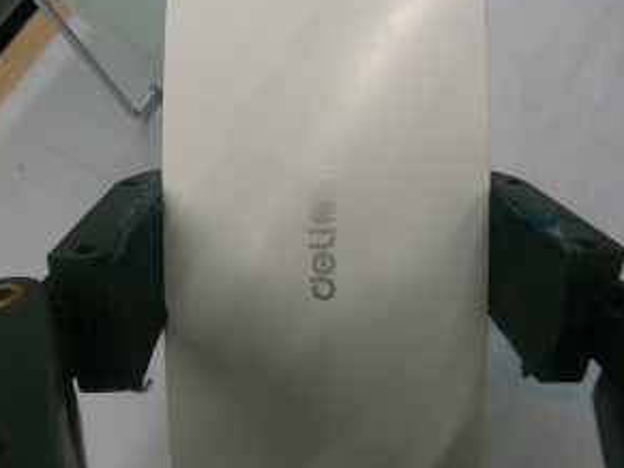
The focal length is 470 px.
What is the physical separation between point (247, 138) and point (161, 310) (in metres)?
0.038

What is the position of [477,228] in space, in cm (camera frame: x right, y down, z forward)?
(3.2, -0.1, 9.2)

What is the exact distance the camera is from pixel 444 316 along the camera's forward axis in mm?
93

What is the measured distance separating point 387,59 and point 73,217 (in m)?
0.247

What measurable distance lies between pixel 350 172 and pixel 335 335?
0.032 meters

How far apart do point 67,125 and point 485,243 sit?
31.4 centimetres

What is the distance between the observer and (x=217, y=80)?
0.092 meters

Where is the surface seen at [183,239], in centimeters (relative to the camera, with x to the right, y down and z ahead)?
(-2.6, 0.1, 9.3)

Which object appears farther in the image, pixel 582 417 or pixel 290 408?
pixel 582 417

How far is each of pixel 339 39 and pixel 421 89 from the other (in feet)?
0.061

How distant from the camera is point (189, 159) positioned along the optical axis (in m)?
0.092

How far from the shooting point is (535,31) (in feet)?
0.733

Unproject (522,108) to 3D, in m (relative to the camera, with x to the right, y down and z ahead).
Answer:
(0.093, -0.056, 0.209)

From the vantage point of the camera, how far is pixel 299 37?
0.091 m

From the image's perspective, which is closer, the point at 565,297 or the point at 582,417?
the point at 565,297

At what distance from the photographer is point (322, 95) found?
3.58 inches

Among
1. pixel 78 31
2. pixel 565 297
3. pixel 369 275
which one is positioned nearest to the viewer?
pixel 565 297

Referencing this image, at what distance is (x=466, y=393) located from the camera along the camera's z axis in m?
0.096

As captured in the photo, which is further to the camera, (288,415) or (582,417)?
(582,417)

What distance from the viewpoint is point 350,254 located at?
0.301ft

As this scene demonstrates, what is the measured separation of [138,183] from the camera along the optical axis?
0.094m

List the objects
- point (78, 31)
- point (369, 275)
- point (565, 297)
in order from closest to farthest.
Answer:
point (565, 297) → point (369, 275) → point (78, 31)
